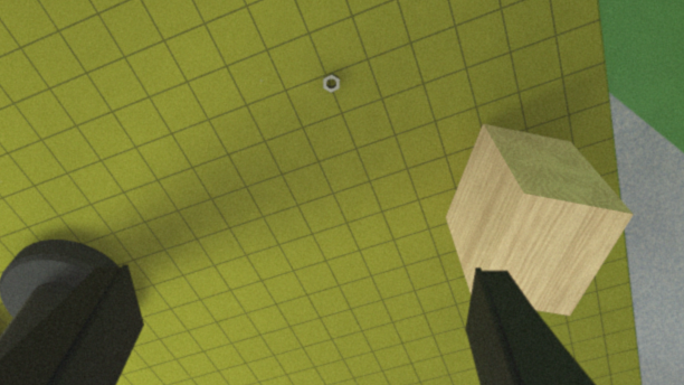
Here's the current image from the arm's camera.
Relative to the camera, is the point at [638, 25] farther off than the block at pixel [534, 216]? yes
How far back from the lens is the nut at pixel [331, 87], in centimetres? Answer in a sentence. From where the picture was taken, the nut at pixel [331, 87] is about 31.8 cm away.
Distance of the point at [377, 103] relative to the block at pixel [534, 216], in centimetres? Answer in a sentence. The distance separating the block at pixel [534, 216] and the point at [377, 103] is roughly 11.8 cm.
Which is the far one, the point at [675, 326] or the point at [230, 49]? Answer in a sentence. Between the point at [675, 326] and the point at [230, 49], the object deeper in the scene is the point at [675, 326].
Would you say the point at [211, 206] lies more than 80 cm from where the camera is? no
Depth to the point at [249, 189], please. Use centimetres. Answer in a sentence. Along the camera's viewing axis, the point at [249, 189] is 36.0 cm out.
